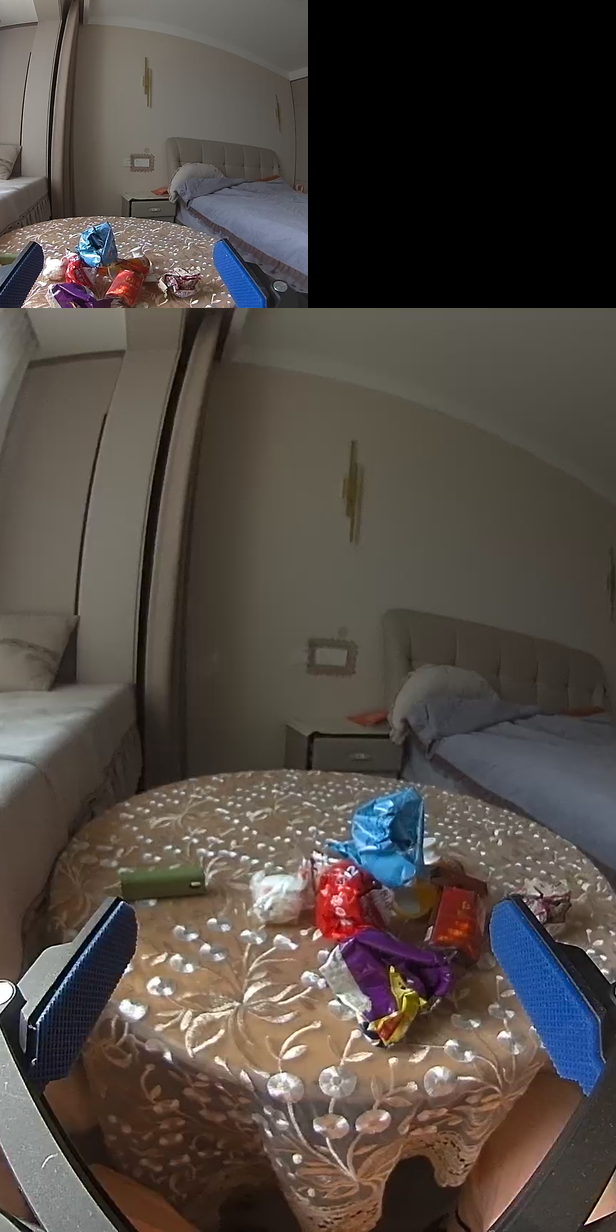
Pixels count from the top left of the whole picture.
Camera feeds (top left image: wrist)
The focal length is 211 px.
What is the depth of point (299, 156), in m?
2.757
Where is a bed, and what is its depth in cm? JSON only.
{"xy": [281, 220], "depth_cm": 94.8}
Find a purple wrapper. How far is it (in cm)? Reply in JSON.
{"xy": [73, 303], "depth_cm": 27.7}
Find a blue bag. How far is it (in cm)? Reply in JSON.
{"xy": [95, 242], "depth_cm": 38.3}
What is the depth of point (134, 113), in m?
2.207
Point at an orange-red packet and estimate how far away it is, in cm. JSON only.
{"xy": [124, 285], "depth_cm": 34.4}
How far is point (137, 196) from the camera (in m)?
2.096
